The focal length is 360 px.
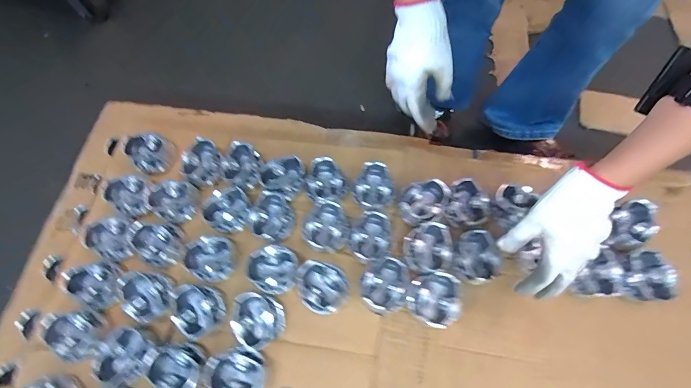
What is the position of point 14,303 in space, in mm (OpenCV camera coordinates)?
(-590, 195, 637)

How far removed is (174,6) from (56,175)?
773 mm

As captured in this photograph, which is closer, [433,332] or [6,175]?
[433,332]

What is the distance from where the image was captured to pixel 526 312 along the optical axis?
55.0 centimetres

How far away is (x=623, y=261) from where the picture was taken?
53.9 centimetres

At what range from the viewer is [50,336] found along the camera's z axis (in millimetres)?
514

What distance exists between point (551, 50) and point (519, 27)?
61.1 centimetres

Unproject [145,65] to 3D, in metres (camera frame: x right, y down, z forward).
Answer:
(-0.742, -0.477, 1.326)

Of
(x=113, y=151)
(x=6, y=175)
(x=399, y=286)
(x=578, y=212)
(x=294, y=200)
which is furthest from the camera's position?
(x=6, y=175)

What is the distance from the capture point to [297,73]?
5.669 ft

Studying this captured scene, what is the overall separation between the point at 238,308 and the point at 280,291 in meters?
0.063

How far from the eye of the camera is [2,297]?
4.741 ft

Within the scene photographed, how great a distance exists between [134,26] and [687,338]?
5.347 ft

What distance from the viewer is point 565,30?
1.816 ft

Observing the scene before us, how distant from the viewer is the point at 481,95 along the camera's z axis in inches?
39.10

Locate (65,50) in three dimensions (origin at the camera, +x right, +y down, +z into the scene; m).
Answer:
(-0.843, -0.432, 1.077)

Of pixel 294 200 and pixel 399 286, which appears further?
pixel 294 200

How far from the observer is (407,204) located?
0.583m

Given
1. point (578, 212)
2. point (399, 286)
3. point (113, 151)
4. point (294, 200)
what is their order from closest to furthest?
point (578, 212) < point (399, 286) < point (294, 200) < point (113, 151)

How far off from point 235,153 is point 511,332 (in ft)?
1.743

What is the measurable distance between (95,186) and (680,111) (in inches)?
32.69

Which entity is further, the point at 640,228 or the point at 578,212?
the point at 640,228

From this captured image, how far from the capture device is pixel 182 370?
0.498m
